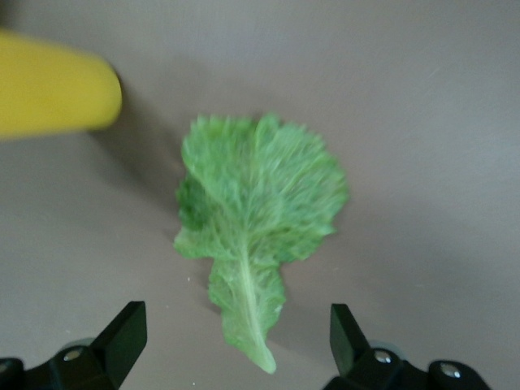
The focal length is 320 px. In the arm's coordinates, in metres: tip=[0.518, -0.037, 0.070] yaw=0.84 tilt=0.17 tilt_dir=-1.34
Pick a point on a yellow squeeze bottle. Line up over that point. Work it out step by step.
Yellow squeeze bottle: at (58, 88)
Going straight down, the gripper lands at: (252, 265)
Gap right in the image ≈ -0.091 m
Gap up in the image ≈ 0.113 m
Image right, in the arm's axes = (cos(yaw), sin(yaw)) = (cos(0.84), sin(0.84)) = (0.667, 0.745)
Image up, in the arm's axes = (-sin(yaw), cos(yaw)) = (-0.745, 0.667)
Move = gap right × image right + gap up × image up = -0.091 × (0.667, 0.745) + 0.113 × (-0.745, 0.667) = (-0.145, 0.008) m
Target = tip + move = (0.518, -0.037) + (-0.145, 0.008) = (0.373, -0.029) m
Distance to move = √((-0.145)² + 0.008²) = 0.145 m
Already lined up (within 0.02 m)? 0.145 ≥ 0.02, so no
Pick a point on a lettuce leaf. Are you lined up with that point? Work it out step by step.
Lettuce leaf: at (262, 191)
Going straight down, the gripper lands at: (252, 265)
Gap right in the image ≈ 0.007 m
Gap up in the image ≈ 0.051 m
Image right, in the arm's axes = (cos(yaw), sin(yaw)) = (cos(0.84), sin(0.84)) = (0.667, 0.745)
Image up, in the arm's axes = (-sin(yaw), cos(yaw)) = (-0.745, 0.667)
Move = gap right × image right + gap up × image up = 0.007 × (0.667, 0.745) + 0.051 × (-0.745, 0.667) = (-0.033, 0.039) m
Target = tip + move = (0.518, -0.037) + (-0.033, 0.039) = (0.485, 0.002) m
Distance to move = √((-0.033)² + 0.039²) = 0.051 m
Lined up (within 0.02 m)? 0.051 ≥ 0.02, so no
